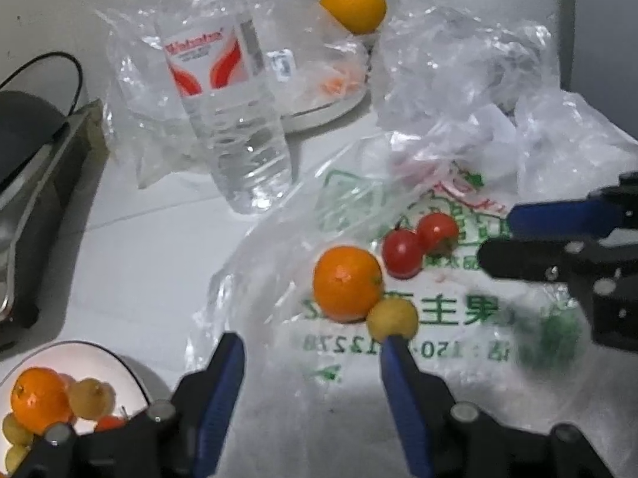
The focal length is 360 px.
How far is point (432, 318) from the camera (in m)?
0.193
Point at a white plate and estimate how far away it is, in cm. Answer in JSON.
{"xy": [70, 358], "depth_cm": 18.8}
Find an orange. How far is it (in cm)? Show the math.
Location: (349, 278)
Endpoints: (348, 246), (348, 321)
Apparent span = 321 - 246 = 75 px
Physical span ≈ 4.0 cm
Distance = focal length · physical span / apparent span = 360 · 4.0 / 75 = 19.2 cm
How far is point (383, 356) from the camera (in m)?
0.115
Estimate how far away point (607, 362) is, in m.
0.141
